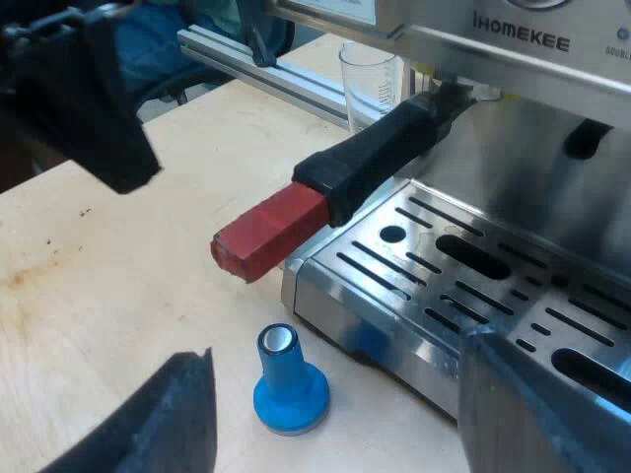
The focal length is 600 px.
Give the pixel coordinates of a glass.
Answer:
[370, 79]

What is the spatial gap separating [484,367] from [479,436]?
0.014 metres

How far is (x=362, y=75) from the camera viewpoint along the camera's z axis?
50.8 cm

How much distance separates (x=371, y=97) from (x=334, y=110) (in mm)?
124

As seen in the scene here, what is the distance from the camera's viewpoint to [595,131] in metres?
0.341

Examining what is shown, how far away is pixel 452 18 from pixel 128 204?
42.5 cm

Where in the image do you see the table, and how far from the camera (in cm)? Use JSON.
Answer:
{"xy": [128, 296], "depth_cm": 49.1}

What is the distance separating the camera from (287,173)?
0.594 meters

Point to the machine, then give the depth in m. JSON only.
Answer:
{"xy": [524, 43], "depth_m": 0.219}

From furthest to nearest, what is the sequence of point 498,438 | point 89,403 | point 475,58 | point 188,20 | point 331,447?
point 188,20 > point 89,403 > point 331,447 > point 475,58 > point 498,438

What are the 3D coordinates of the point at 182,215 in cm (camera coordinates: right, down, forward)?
(-13.2, -3.0, 56.2)

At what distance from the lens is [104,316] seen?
1.565 feet

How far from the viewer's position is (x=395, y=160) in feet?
1.017

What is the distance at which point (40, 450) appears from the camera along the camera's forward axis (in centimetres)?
39.4

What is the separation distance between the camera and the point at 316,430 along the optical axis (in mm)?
382

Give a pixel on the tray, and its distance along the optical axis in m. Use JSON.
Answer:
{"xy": [473, 266], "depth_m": 0.406}

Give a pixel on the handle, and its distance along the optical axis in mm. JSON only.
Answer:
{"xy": [379, 154], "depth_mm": 301}

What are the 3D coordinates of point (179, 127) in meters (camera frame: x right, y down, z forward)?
(-0.163, -0.135, 0.681)

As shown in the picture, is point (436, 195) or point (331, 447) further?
point (436, 195)

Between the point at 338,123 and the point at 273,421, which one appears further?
the point at 338,123

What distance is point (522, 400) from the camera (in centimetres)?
8.8

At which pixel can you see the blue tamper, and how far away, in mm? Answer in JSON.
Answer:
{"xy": [289, 384], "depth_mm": 365}

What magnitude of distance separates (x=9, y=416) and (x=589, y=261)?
402 mm
